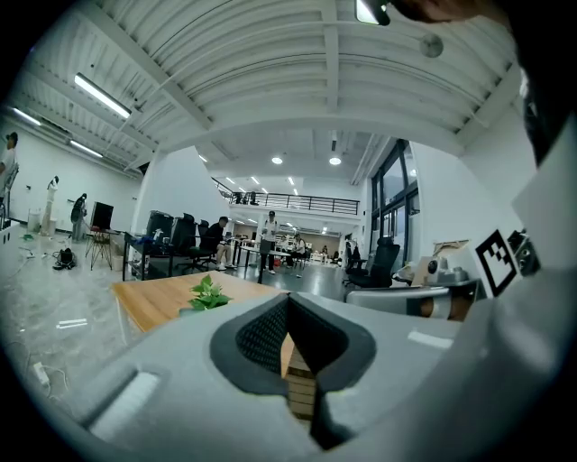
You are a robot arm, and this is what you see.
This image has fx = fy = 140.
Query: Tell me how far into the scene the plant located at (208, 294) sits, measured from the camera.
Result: 0.497 meters
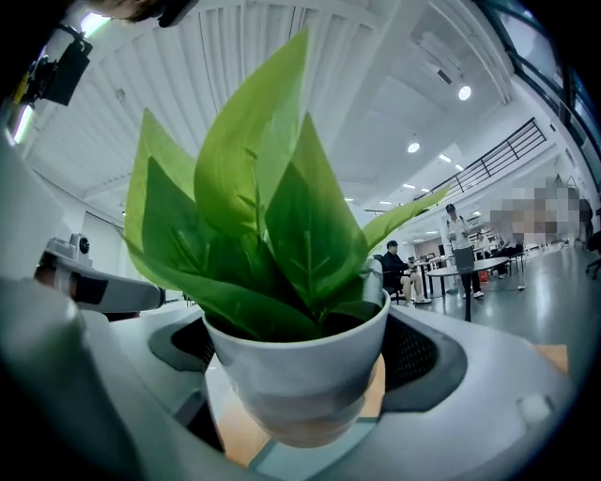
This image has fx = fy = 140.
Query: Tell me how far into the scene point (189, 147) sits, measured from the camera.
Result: 1.468 meters
